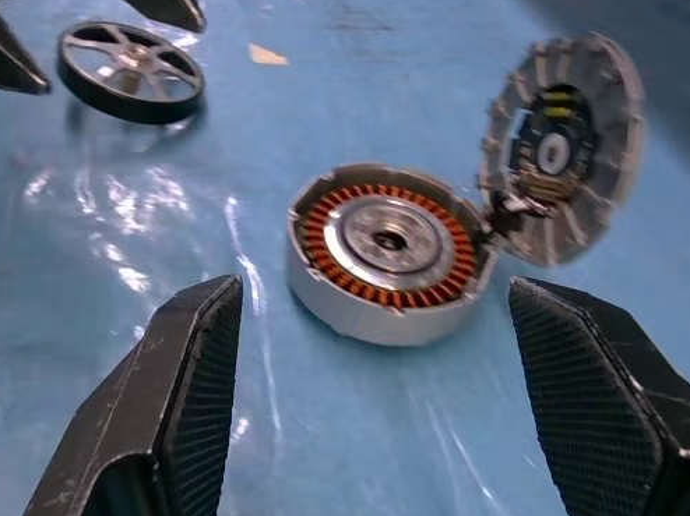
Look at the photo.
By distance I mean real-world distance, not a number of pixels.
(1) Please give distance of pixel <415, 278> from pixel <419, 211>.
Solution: I get 42 millimeters.
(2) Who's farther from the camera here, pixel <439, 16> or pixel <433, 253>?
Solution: Pixel <439, 16> is more distant.
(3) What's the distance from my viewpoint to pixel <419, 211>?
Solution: Somewhere near 263 millimeters.
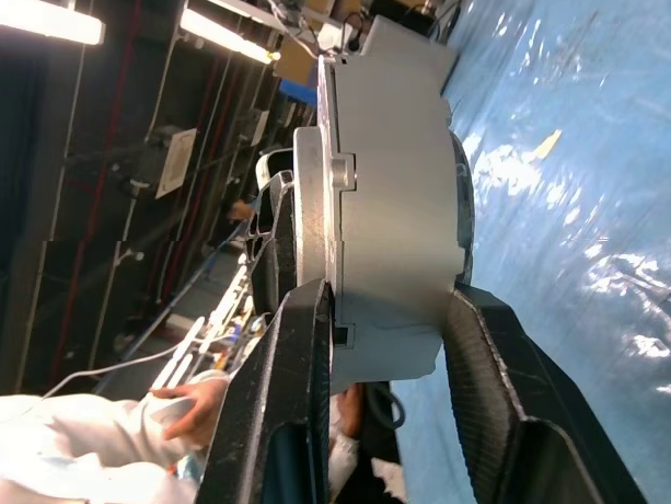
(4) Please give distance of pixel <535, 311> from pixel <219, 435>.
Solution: I get 233 millimeters.
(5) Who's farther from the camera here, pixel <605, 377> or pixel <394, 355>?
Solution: Pixel <605, 377> is more distant.
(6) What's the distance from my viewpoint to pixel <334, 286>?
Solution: Somewhere near 89 millimeters.
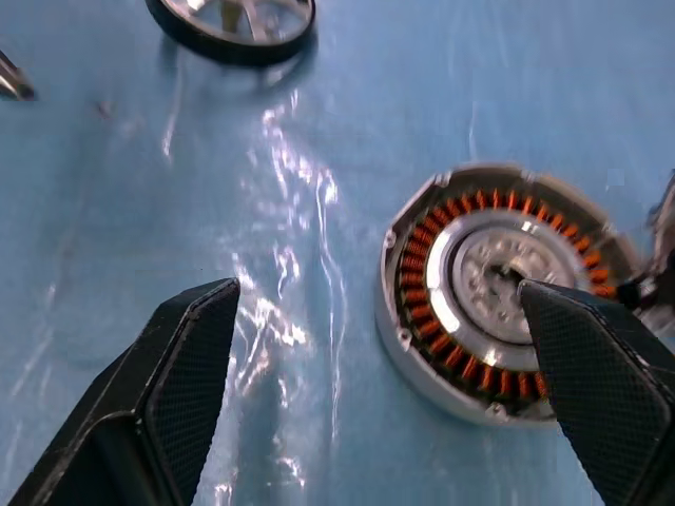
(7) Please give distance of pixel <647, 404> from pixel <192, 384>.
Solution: I get 71 millimeters.
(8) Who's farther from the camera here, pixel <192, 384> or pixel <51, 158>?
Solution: Pixel <51, 158> is more distant.
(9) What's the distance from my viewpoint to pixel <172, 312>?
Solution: Somewhere near 78 millimeters.
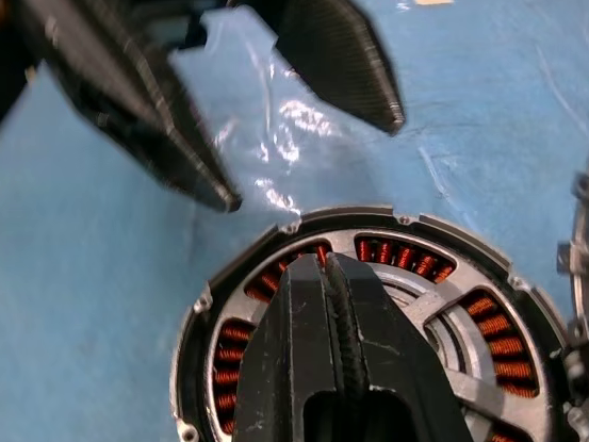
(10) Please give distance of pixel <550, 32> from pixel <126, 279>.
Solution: I get 243 millimeters.
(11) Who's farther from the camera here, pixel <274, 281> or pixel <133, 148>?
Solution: Pixel <274, 281> is more distant.
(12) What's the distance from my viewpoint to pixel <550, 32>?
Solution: Somewhere near 230 millimeters.
